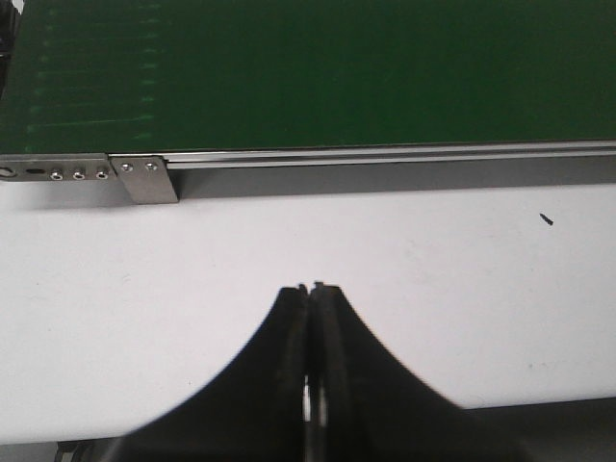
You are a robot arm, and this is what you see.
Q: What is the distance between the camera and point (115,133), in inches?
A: about 13 inches
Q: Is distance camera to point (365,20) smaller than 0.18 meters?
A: nope
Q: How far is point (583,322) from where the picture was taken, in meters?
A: about 0.36 meters
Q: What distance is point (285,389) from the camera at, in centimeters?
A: about 7 centimeters
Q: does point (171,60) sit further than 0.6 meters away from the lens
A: nope
